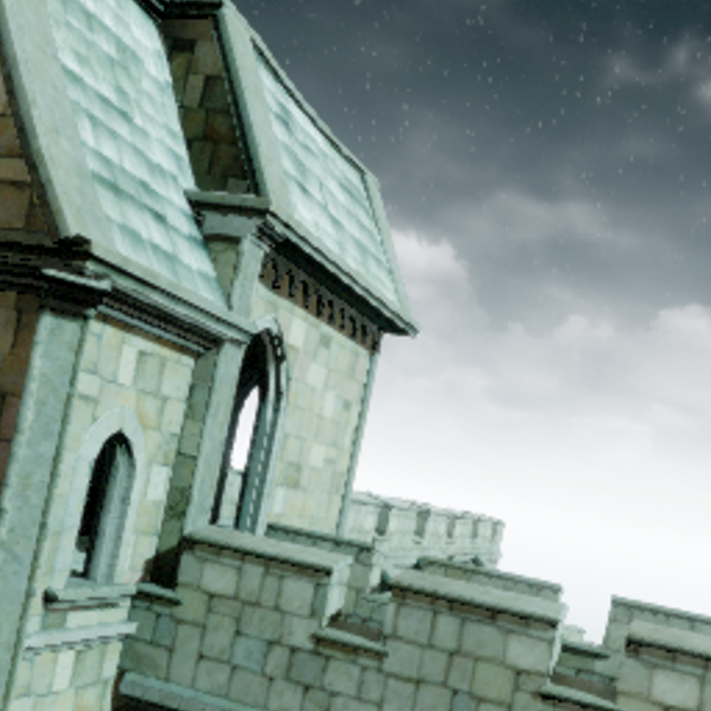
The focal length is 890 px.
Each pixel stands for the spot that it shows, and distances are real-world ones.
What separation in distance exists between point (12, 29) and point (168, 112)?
11.4 feet

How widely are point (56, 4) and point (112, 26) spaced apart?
1223mm

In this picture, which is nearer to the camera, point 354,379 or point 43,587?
point 43,587

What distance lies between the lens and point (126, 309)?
407 inches

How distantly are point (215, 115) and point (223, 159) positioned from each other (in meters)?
0.66

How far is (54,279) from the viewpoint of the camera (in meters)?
9.31

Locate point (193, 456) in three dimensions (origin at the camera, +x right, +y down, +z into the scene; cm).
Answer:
(-211, 141, 1188)

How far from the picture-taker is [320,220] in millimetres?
14331

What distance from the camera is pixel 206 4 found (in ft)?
43.5

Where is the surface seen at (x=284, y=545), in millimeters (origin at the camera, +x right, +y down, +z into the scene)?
(-878, 2475, 11217)

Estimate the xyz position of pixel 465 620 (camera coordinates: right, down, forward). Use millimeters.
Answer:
(1275, 3076, 9837)

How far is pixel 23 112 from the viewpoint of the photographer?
9499mm

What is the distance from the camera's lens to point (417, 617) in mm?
10027

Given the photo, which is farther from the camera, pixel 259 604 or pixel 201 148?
pixel 201 148

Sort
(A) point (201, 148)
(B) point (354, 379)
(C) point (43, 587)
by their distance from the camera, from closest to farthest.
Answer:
1. (C) point (43, 587)
2. (A) point (201, 148)
3. (B) point (354, 379)

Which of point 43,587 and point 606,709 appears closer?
point 606,709

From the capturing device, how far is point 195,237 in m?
12.3

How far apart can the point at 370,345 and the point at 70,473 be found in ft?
28.8

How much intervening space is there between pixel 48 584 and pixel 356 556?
5.38 metres

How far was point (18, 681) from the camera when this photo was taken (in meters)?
9.62

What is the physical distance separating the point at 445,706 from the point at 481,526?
66.9ft

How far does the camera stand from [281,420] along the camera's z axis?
1464cm

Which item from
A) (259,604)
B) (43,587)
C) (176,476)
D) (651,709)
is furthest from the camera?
(176,476)
